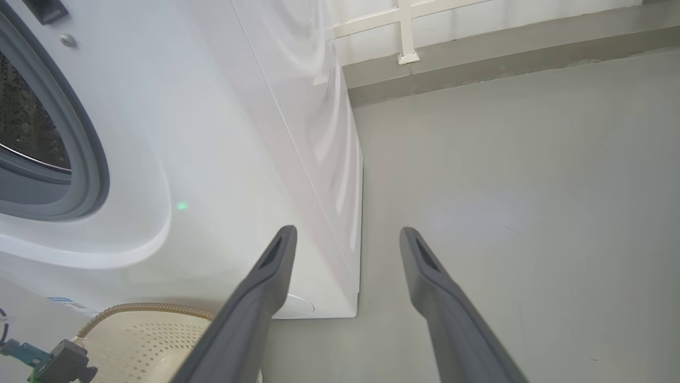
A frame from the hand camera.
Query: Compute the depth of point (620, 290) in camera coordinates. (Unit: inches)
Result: 12.3 in
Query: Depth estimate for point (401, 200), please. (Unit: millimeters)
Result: 517 mm
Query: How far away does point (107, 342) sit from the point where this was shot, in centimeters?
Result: 37.4 cm
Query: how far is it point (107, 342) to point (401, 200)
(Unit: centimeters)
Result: 53.6 cm
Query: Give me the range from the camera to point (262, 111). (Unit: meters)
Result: 0.172 m
